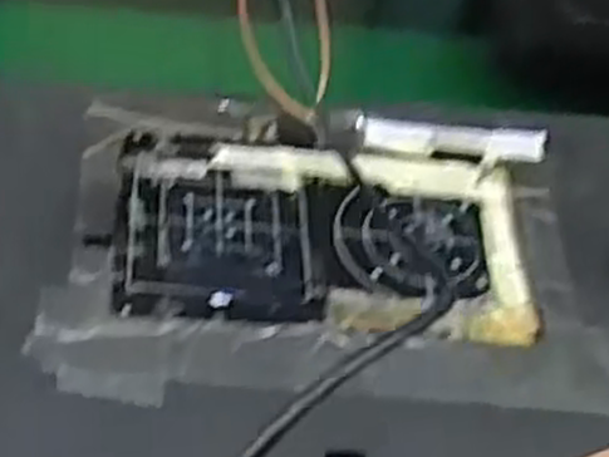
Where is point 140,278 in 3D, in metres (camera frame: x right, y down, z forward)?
(-0.081, 0.024, 0.487)

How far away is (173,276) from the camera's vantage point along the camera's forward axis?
492mm

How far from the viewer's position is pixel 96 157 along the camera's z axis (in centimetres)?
53.2

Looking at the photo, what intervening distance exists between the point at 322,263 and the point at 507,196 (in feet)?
0.383

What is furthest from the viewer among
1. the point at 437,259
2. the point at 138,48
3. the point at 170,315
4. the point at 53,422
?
the point at 138,48

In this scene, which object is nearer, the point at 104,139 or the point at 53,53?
the point at 104,139

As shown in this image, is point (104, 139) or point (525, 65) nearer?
point (104, 139)

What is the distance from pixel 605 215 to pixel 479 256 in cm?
8.9

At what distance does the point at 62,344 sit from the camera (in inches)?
17.84

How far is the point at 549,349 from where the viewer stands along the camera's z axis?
501mm

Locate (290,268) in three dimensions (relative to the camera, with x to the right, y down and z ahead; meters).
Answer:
(-0.008, 0.020, 0.510)

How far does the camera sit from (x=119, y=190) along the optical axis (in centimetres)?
52.1

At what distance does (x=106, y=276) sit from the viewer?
1.587 feet

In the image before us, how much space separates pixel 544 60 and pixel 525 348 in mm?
220

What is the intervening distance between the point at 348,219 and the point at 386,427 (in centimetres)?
12.3

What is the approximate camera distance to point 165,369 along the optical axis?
0.455 metres

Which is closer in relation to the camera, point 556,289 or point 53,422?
point 53,422

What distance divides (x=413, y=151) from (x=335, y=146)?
0.143 ft

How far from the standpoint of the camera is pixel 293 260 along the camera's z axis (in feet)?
1.684

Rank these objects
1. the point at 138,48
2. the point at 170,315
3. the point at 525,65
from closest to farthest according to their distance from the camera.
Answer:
1. the point at 170,315
2. the point at 525,65
3. the point at 138,48

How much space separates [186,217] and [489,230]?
0.160 meters

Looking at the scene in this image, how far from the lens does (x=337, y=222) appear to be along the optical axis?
53.4 centimetres

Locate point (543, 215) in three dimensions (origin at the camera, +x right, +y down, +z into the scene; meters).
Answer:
(0.127, -0.007, 0.561)
